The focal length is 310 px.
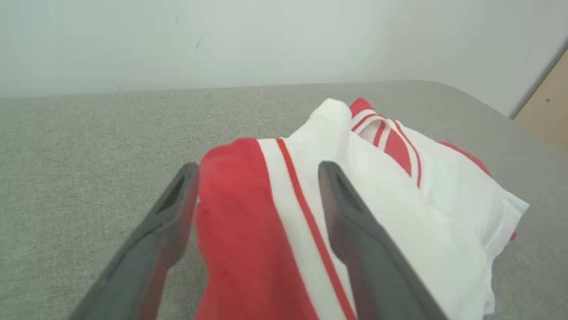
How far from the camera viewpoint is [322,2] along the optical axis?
52.8 centimetres

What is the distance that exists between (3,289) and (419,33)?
782 mm

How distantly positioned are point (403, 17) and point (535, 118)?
2.458 ft

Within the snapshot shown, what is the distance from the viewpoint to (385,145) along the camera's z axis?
0.20 meters

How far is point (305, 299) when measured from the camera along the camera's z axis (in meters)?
0.12

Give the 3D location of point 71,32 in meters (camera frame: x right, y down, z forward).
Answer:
(-0.279, -0.169, 0.367)

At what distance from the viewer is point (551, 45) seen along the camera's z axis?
0.97m

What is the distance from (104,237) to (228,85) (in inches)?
16.19

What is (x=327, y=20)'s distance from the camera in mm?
555

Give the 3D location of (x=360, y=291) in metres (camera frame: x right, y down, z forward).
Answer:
(0.019, 0.032, 0.075)

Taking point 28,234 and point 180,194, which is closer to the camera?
point 180,194

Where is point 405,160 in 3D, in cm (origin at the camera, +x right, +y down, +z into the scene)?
(8.0, 0.0, 20.7)

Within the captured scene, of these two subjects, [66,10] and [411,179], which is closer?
[411,179]

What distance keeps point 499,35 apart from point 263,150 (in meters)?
0.93

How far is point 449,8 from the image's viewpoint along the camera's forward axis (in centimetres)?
68.1

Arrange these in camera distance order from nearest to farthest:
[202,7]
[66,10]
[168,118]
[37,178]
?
[37,178], [168,118], [66,10], [202,7]

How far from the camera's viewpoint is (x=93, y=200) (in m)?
0.18

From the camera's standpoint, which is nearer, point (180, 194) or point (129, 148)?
point (180, 194)

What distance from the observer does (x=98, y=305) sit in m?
0.06

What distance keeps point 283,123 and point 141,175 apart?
16.0 cm

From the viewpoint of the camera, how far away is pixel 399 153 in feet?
0.68

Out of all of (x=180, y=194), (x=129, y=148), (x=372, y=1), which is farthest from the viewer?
(x=372, y=1)

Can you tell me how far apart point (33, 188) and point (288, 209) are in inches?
6.58
